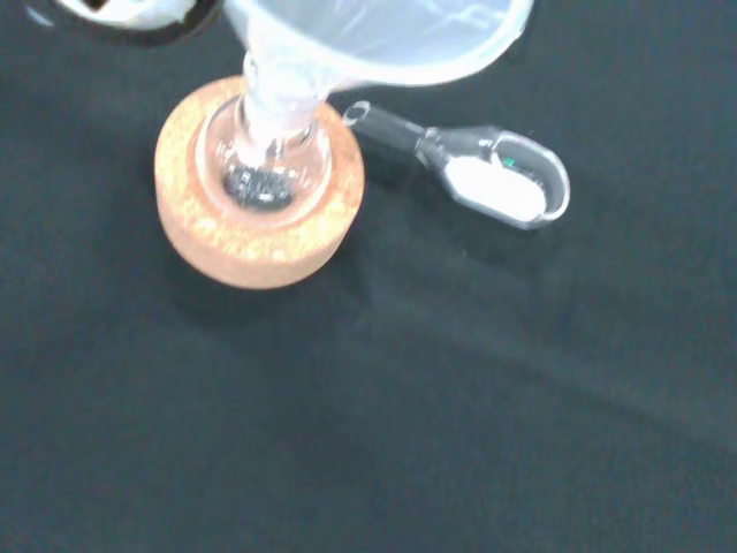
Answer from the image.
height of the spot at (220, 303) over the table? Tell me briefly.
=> The spot at (220, 303) is 0.0 cm above the table.
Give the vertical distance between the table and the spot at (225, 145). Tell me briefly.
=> Relative to the table, the height of the spot at (225, 145) is 4.2 cm.
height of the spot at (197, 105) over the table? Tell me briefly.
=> Relative to the table, the height of the spot at (197, 105) is 3.0 cm.
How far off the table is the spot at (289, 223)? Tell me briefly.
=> The spot at (289, 223) is 2.8 cm above the table.
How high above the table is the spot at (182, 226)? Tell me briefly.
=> Measured up from the table, the spot at (182, 226) is at 2.6 cm.
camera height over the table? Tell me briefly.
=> The lens's height over the table is 26.9 cm.
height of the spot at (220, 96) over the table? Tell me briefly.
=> The spot at (220, 96) is 3.1 cm above the table.
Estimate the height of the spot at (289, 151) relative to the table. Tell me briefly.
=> Relative to the table, the height of the spot at (289, 151) is 5.5 cm.
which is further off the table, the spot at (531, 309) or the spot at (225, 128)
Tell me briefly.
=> Of the spot at (531, 309) and the spot at (225, 128), the spot at (225, 128) is higher.
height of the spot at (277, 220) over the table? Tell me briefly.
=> Relative to the table, the height of the spot at (277, 220) is 2.8 cm.
